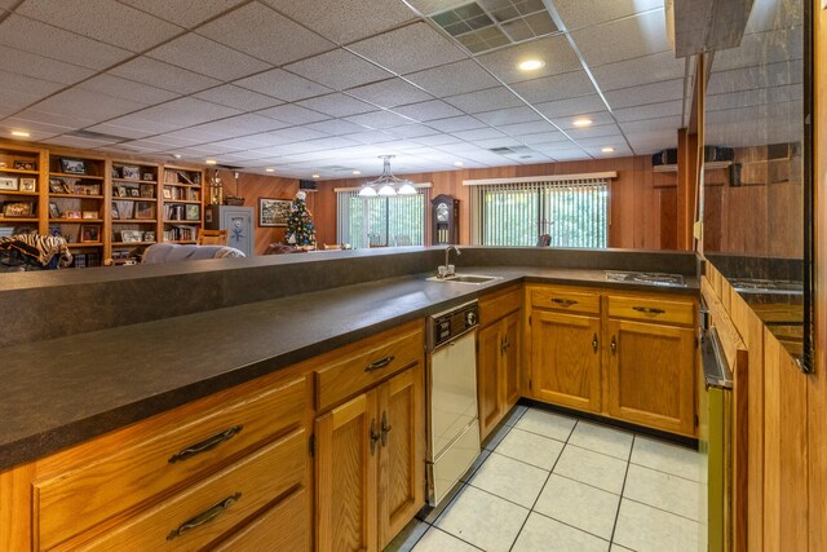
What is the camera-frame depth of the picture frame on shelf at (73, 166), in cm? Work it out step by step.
Edge pixels: (60, 165), (85, 167)
Real span across the line of sight ≈ 36.4 cm
Span in pixels = sqrt((85 - 60)^2 + (167 - 165)^2) = 25 px
Focal length ≈ 440 px
Depth = focal length * real span / span in pixels = 440 * 36.4 / 25 = 640.6 cm
